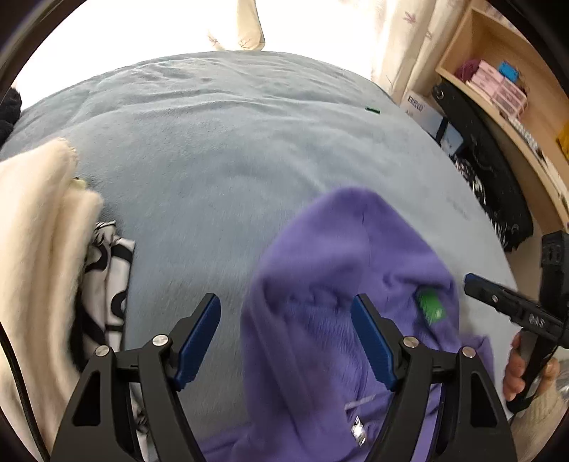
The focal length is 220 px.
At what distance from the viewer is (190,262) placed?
7.61 inches

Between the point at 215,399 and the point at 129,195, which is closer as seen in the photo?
the point at 215,399

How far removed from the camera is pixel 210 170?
0.795 feet

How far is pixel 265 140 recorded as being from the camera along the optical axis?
0.288m

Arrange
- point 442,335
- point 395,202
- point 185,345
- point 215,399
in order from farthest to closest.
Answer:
point 395,202 → point 442,335 → point 215,399 → point 185,345

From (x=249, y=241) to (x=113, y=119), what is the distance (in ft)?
1.102

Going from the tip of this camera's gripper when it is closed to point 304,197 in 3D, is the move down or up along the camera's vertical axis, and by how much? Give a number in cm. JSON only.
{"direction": "up", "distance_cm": 8.9}

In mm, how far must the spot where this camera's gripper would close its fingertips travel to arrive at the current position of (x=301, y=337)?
52

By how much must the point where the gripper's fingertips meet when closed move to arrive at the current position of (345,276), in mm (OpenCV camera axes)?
(52, -6, 47)

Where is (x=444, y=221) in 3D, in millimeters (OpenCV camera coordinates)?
(298, -37, 327)

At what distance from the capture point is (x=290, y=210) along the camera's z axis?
9.74 inches

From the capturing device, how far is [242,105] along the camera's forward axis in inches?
12.72

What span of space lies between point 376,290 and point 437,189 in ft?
1.066

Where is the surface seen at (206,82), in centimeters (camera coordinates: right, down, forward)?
(-16.3, -33.7, 35.5)

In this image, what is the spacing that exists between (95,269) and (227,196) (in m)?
0.158

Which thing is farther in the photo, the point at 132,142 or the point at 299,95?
the point at 299,95

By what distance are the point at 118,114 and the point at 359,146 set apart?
44.3cm

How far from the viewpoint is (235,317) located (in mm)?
182

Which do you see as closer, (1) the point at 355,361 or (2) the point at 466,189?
(1) the point at 355,361

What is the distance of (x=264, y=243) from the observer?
22.2cm

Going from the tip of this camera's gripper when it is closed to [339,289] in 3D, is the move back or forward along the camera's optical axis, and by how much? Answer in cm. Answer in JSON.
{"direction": "forward", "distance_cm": 5.1}

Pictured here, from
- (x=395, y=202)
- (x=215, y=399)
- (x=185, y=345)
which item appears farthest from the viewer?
(x=395, y=202)

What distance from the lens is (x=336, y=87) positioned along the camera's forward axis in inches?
18.87

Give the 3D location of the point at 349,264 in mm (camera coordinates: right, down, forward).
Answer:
(54, 18, 175)

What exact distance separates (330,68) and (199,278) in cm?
76.7

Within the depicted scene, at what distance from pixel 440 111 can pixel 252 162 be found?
0.974 m

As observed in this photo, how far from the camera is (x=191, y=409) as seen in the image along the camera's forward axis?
0.133 meters
